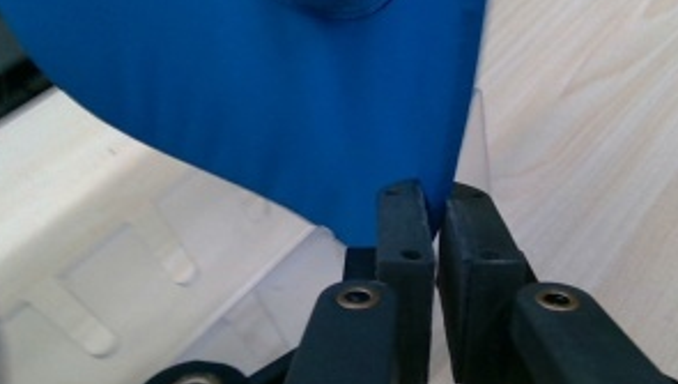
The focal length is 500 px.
(1) Depth estimate for point column 527, row 210, please. Reply in plain English.
Solution: It's roughly 21.7 centimeters from the lens.
(2) How far apart, point to point, are point column 113, row 329 and point column 575, row 136? Reply in plain English.
Solution: Somewhere around 22.6 centimeters.
(3) point column 575, row 136 or point column 113, row 329 nearer to camera
Reply in plain English.
Solution: Point column 113, row 329 sits closer.
(4) Point column 76, row 185 is how far from the camera? Reply in plain English.
Solution: Maybe 32.7 centimeters.
(5) between point column 575, row 28 and point column 187, row 93 which is further from camera
Reply in plain English.
Solution: point column 575, row 28
